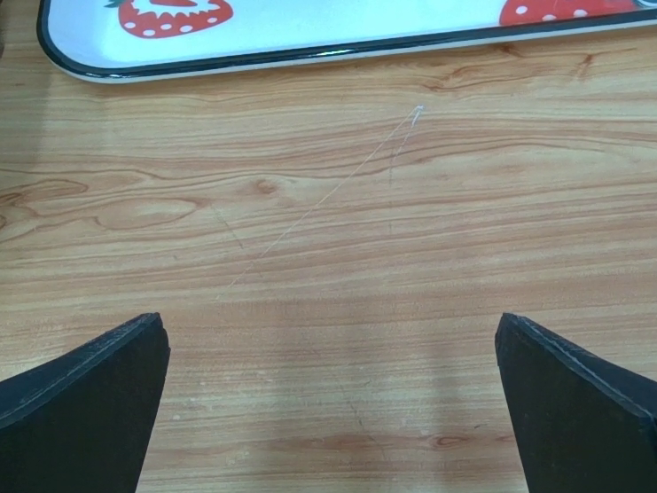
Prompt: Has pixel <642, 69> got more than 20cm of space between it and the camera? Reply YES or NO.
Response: YES.

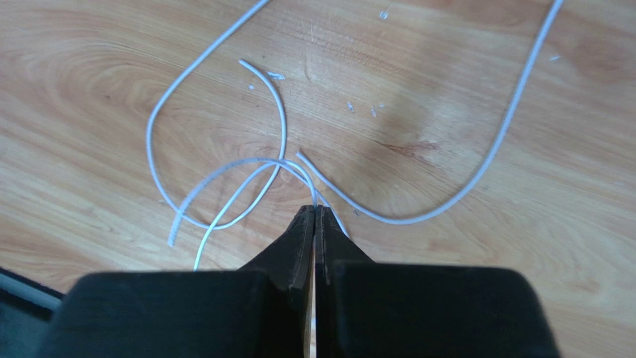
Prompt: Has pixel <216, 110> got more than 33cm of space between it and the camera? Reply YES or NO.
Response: NO.

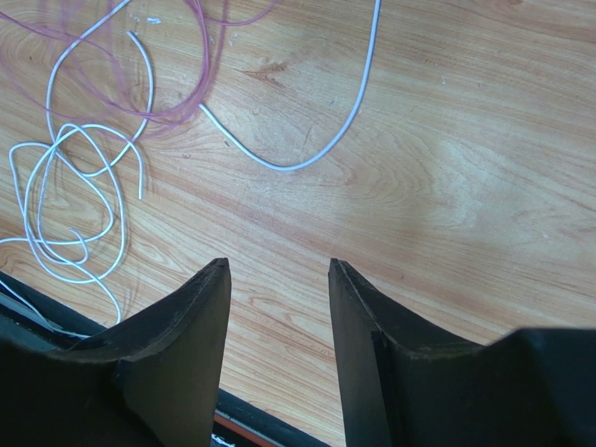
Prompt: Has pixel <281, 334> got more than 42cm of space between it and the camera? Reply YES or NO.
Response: NO.

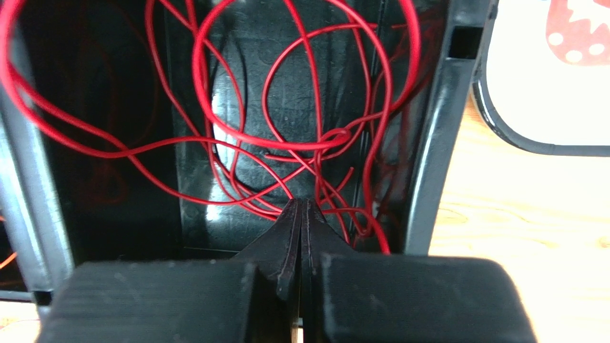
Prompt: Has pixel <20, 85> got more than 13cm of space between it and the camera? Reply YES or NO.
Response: NO.

